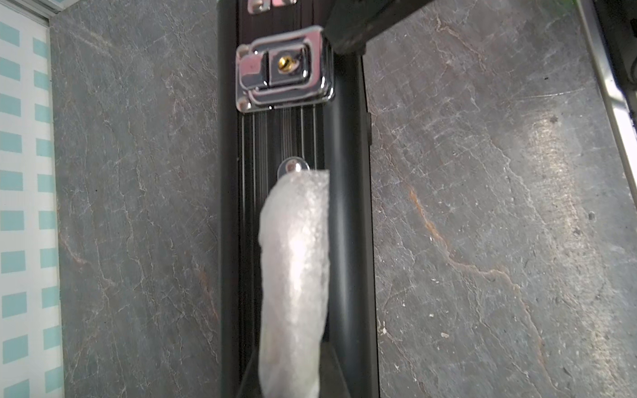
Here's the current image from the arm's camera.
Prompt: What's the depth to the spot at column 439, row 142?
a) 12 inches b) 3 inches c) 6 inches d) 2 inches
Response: a

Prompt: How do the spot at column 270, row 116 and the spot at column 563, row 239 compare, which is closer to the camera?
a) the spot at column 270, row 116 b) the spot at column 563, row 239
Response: a

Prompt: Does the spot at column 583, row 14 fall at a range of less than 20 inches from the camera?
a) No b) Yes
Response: b

